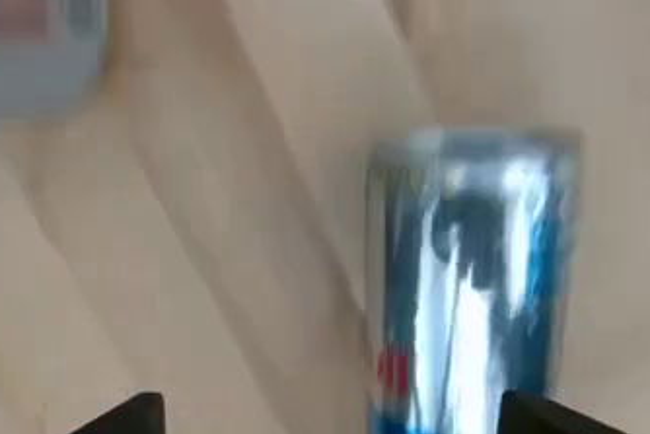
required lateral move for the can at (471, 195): right
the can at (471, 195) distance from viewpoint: 137 millimetres
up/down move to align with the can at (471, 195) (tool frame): up 30 millimetres
